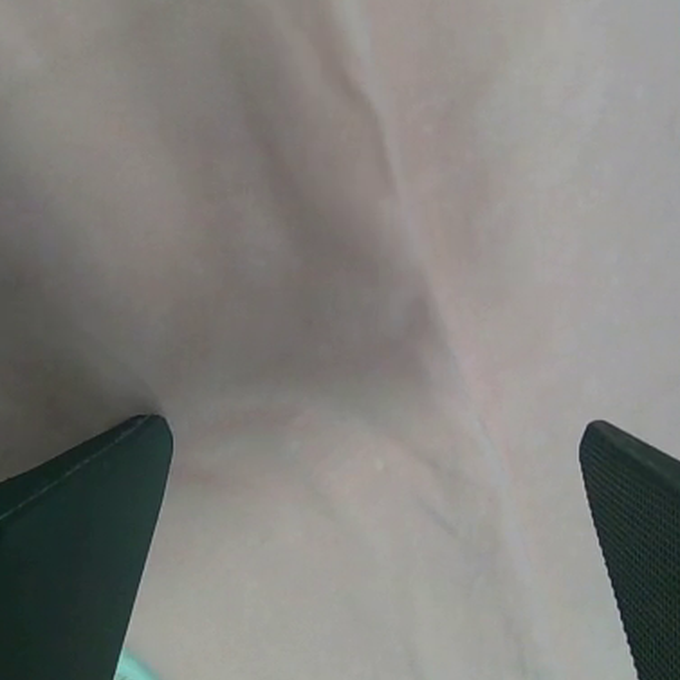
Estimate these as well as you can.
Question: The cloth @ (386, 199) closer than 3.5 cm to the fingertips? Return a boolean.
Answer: false

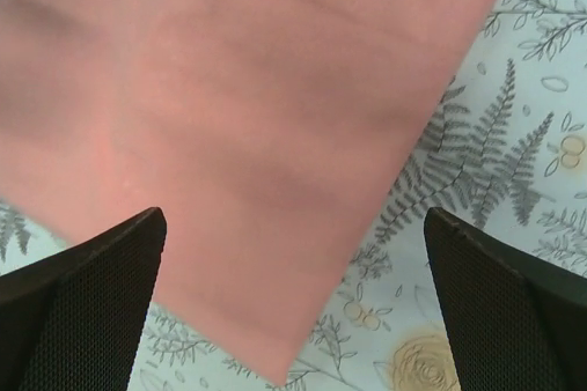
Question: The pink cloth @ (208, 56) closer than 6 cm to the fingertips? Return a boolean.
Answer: false

